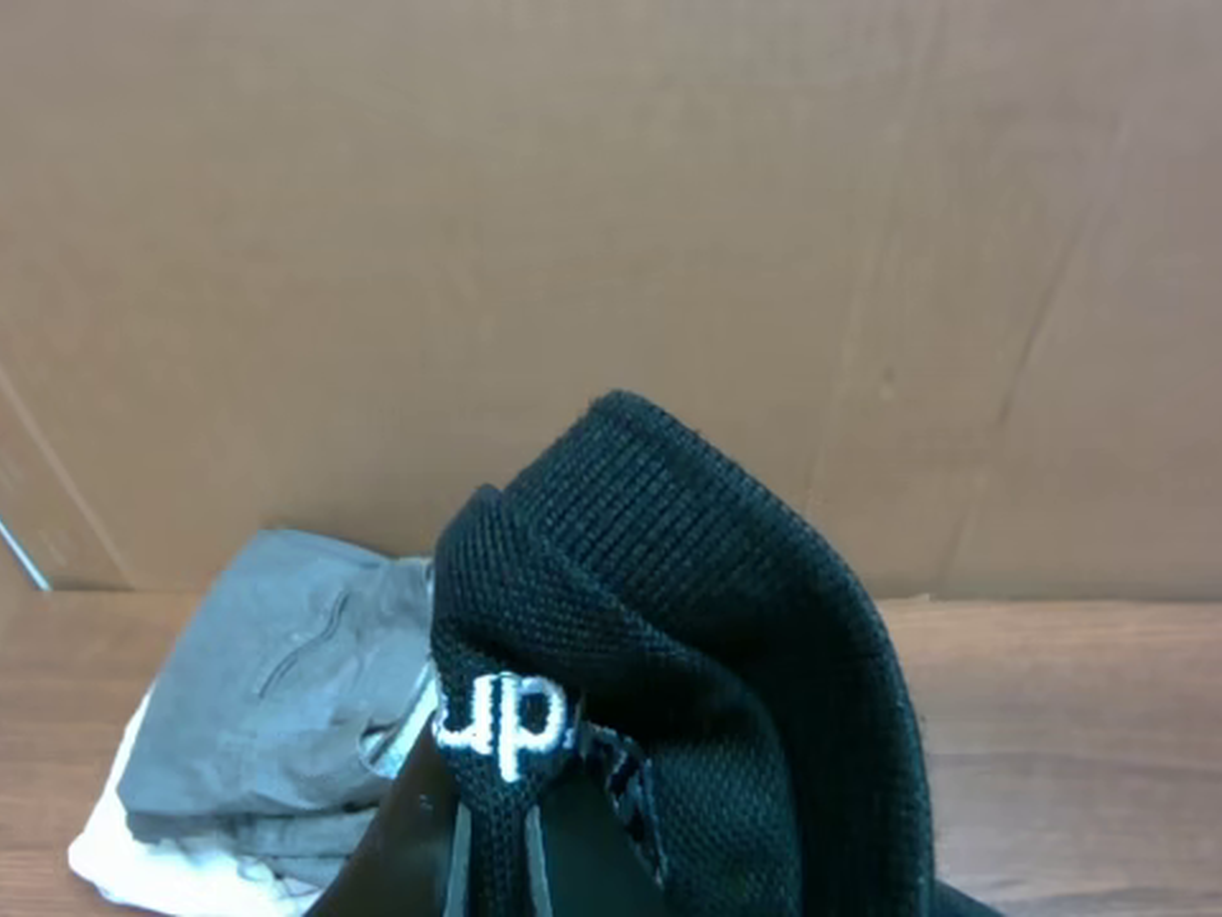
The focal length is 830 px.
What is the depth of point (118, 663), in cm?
80.3
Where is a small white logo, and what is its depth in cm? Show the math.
Pixel: (538, 742)
Opposite edges: (434, 727), (568, 727)
Apparent size = 568 - 434 = 134 px
Physical size ~ 1.4 cm
Distance from the camera = focal length * physical size / apparent size = 830 * 1.4 / 134 = 8.7 cm
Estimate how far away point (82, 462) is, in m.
0.748
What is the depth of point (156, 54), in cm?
49.7
